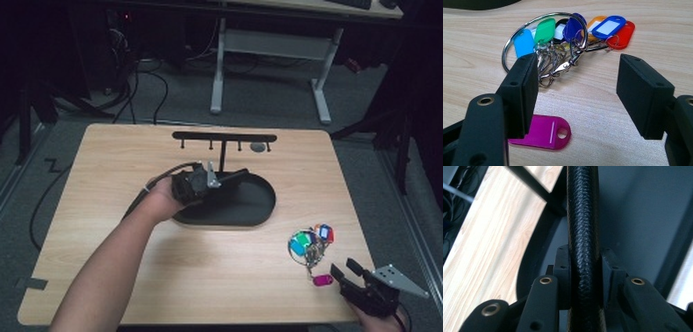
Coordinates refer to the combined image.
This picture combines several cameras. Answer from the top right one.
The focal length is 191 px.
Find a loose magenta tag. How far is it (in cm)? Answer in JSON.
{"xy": [547, 131], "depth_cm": 12.9}
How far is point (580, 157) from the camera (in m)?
0.121
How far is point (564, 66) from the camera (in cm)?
15.6
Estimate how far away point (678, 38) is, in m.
0.185
